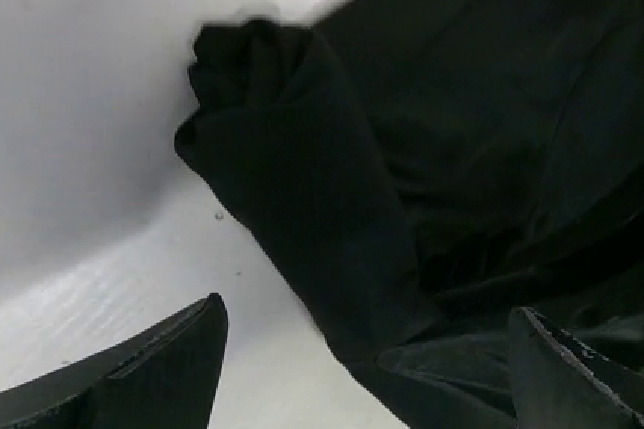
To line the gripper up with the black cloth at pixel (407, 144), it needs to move 0.4 inches to the right.
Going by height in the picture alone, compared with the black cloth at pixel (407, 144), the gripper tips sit lower.
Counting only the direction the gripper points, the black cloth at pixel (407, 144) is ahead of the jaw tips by 3.4 inches.
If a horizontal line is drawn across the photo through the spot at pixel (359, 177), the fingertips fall below it.
